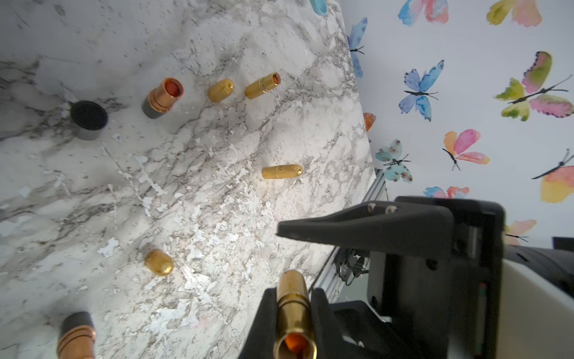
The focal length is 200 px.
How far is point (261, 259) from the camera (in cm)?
31.4
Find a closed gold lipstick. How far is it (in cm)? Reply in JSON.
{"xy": [281, 171], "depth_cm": 28.9}
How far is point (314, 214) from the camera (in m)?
0.420
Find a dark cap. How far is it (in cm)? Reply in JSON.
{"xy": [88, 117], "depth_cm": 14.3}
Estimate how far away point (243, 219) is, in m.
0.291
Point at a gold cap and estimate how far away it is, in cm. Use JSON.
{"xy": [220, 89], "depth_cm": 24.1}
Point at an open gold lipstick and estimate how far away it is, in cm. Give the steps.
Location: (263, 86)
Edge pixels: (245, 94), (280, 77)
Size in the image = √((280 - 245)² + (94 - 77)²) = 39 px
Physical size ≈ 5.7 cm
Depth = focal length · physical size / size in the image = 200 · 5.7 / 39 = 29.2 cm
